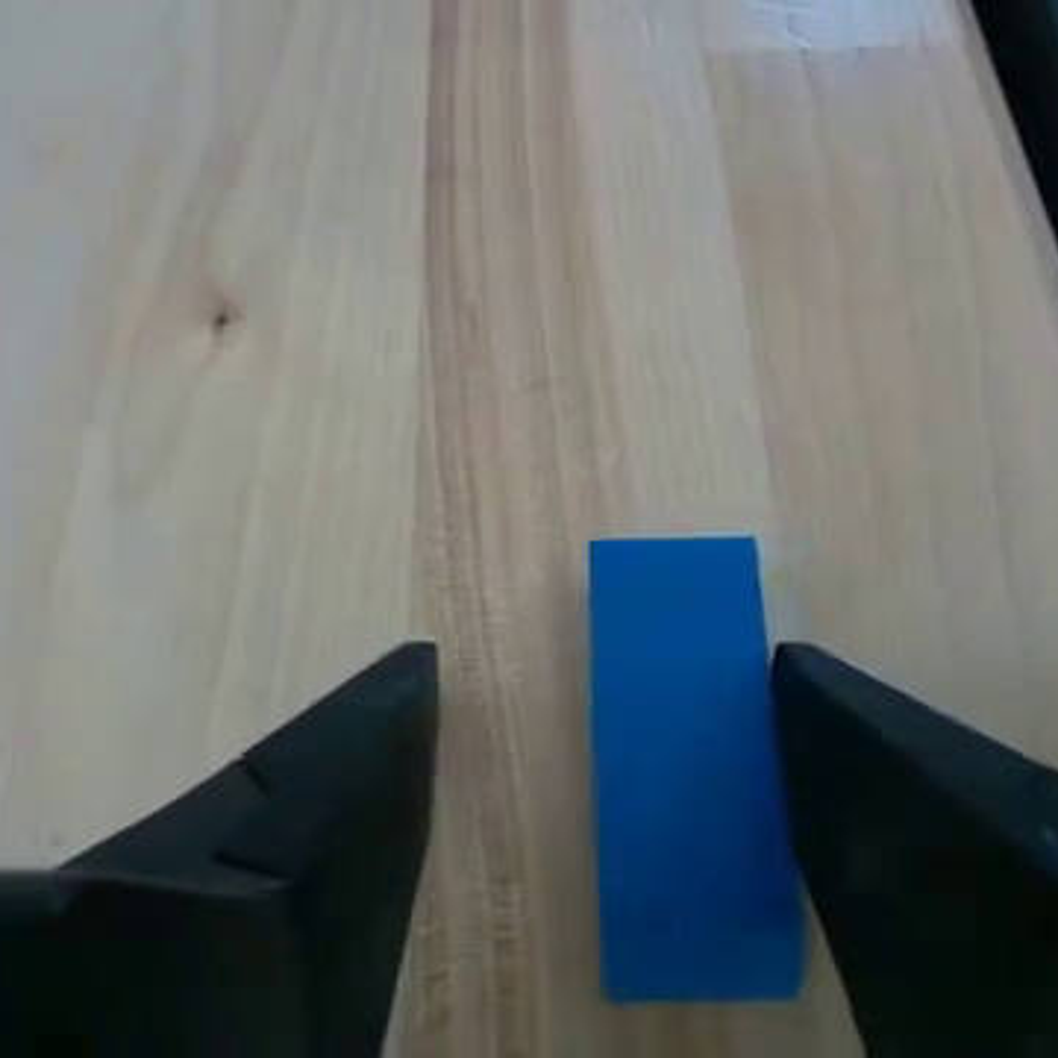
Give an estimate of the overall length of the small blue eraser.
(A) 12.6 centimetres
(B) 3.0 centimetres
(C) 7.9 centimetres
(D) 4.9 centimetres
D
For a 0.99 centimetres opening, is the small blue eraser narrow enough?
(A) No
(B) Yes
A
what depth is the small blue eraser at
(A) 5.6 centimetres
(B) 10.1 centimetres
B
